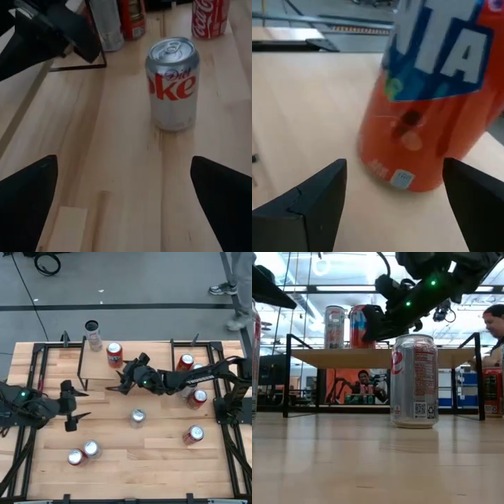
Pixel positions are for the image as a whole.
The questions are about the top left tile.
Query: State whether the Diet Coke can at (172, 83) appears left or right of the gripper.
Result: Should be right.
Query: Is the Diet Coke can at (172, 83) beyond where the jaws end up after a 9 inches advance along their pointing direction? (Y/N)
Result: N
